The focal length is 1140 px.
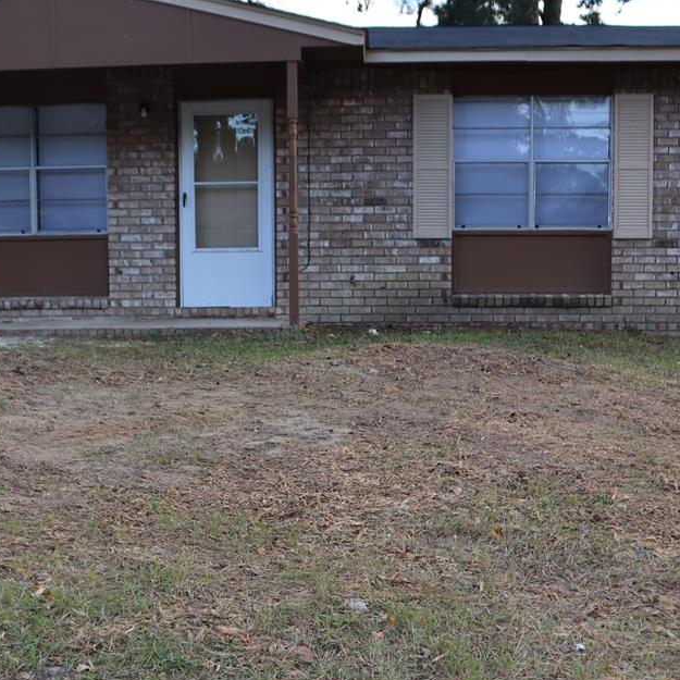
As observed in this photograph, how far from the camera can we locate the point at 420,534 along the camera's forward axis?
14.8 feet

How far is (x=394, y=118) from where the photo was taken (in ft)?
40.4

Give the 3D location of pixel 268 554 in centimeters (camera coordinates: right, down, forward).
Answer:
(-27, 81, 424)

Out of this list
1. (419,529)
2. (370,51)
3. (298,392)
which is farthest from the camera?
(370,51)

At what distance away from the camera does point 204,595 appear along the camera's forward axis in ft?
12.5

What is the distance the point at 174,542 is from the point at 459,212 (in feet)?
29.0

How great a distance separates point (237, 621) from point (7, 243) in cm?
994

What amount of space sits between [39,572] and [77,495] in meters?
0.96

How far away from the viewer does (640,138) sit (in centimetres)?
1248

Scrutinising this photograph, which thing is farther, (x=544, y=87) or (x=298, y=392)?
(x=544, y=87)

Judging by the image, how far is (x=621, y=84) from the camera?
12.5 m

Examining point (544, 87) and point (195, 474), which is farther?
point (544, 87)

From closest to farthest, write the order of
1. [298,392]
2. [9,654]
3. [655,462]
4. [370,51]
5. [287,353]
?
[9,654] < [655,462] < [298,392] < [287,353] < [370,51]

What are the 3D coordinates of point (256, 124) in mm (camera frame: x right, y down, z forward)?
(-925, -2360, 12578)

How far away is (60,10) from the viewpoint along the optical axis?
11165 mm

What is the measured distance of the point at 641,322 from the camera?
494 inches

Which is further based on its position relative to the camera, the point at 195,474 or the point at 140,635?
the point at 195,474

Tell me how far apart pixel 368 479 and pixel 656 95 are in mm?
8599

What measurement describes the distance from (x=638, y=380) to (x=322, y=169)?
5.06 m

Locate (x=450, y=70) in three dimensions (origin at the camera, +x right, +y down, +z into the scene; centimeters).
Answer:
(117, -286, 1234)

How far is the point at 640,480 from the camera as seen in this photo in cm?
532

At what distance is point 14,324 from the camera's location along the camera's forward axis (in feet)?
39.5

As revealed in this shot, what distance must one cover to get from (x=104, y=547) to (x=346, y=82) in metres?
8.84
